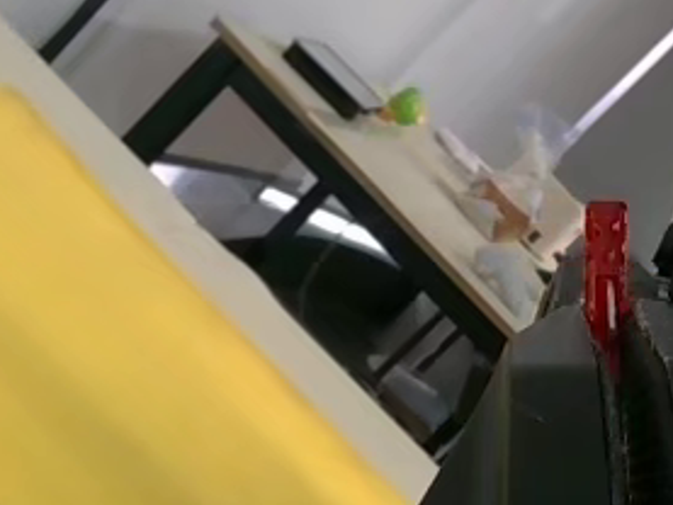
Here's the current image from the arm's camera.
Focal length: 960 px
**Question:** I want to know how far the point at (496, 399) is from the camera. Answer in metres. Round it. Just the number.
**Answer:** 0.07

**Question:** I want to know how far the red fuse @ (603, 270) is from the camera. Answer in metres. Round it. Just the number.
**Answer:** 0.09

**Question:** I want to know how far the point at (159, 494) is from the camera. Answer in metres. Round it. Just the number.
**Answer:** 0.41

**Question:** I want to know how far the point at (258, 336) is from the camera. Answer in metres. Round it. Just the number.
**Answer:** 0.63

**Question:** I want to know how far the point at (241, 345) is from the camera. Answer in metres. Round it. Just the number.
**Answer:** 0.60

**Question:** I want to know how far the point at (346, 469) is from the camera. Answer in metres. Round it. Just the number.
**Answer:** 0.57

